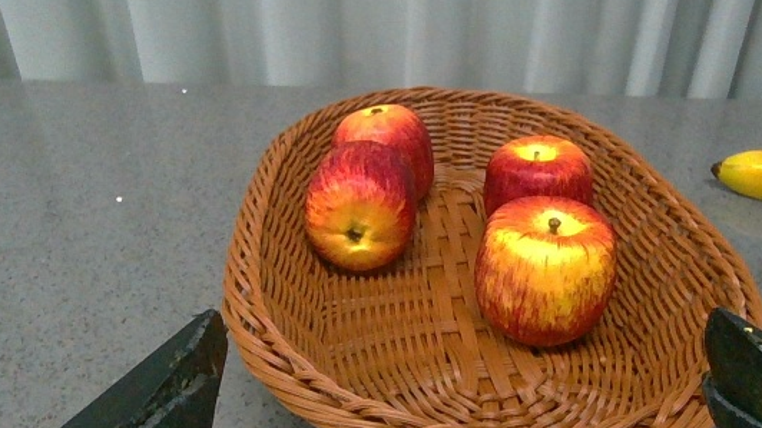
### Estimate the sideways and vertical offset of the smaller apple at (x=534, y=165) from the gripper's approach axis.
right by 6.7 cm, down by 8.1 cm

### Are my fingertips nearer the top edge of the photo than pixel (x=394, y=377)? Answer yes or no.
yes

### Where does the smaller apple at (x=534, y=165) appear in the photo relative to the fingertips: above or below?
above

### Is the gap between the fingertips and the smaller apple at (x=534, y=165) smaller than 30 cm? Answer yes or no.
yes

